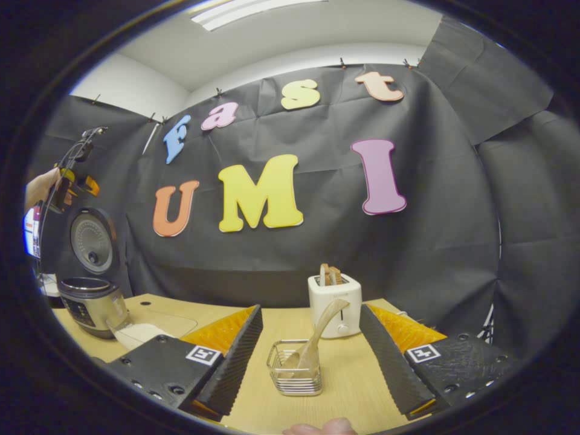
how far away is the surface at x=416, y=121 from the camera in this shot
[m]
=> 0.605 m.
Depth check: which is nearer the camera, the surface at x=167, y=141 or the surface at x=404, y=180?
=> The surface at x=404, y=180.
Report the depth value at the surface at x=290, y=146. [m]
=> 0.781 m.
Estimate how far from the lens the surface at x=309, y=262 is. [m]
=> 0.673 m.
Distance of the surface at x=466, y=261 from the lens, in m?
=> 0.469 m.
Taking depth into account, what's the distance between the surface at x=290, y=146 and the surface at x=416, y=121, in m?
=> 0.543 m.
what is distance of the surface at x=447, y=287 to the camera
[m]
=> 0.488 m.
